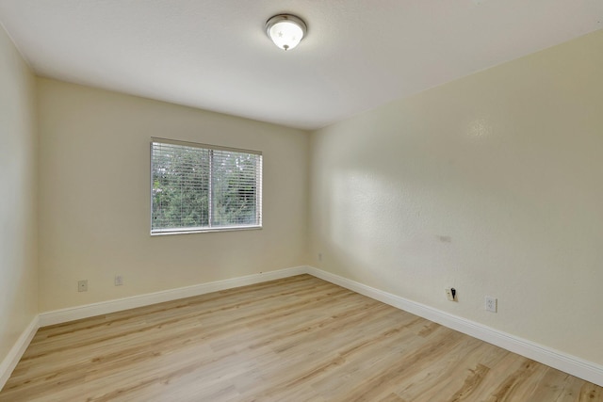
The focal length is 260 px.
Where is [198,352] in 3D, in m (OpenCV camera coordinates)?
(-0.85, 1.24, 2.14)

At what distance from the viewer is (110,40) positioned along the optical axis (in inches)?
75.6

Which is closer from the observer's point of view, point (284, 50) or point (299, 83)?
point (284, 50)

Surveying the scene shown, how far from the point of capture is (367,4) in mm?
1559

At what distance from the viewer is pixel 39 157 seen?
250 centimetres

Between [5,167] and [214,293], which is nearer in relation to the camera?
[5,167]

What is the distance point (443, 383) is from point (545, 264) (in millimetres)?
1221

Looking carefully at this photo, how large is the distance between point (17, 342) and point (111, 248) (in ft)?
3.35

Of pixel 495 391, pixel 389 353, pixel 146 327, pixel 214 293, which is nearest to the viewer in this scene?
pixel 495 391

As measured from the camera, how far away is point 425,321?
2.72 meters

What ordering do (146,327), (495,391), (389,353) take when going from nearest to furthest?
(495,391), (389,353), (146,327)

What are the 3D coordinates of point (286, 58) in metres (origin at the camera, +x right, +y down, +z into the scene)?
(-0.12, -1.18, 2.16)

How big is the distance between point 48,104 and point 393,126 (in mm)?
3601

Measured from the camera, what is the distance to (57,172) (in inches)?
102

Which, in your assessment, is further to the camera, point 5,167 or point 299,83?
point 299,83

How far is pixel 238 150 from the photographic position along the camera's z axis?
12.2 ft

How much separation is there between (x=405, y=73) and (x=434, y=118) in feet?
1.96

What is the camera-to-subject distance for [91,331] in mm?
2449

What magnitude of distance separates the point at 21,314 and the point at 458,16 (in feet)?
12.8

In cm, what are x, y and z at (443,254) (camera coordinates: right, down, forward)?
(144, 55, 266)

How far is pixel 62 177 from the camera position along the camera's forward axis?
2.61 m

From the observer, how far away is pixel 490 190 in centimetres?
232

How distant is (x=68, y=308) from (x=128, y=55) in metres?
2.52
